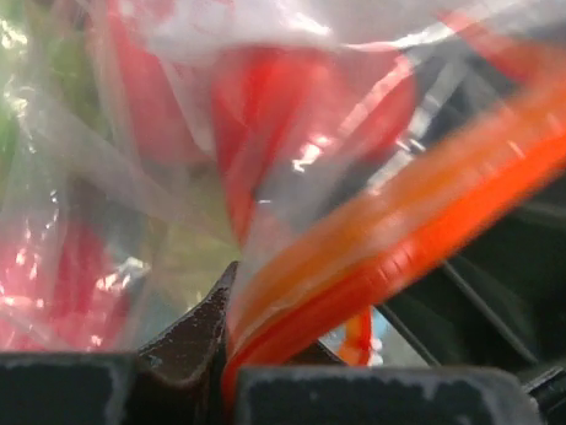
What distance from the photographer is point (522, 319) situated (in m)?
0.116

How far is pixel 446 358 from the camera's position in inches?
5.02

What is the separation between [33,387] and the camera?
0.033 meters

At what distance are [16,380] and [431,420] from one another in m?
0.029

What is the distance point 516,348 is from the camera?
114 millimetres

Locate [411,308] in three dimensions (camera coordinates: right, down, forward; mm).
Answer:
(35, 26, 130)

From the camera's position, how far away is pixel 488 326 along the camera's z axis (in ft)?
0.418

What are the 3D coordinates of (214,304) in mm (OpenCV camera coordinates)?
(-16, 21, 111)

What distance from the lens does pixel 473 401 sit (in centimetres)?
3.4

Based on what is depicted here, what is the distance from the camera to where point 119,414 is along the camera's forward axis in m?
0.032

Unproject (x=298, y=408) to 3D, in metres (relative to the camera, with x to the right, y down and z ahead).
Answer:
(0.001, 0.014, 0.033)

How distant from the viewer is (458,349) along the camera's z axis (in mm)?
129

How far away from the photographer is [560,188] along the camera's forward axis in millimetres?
99
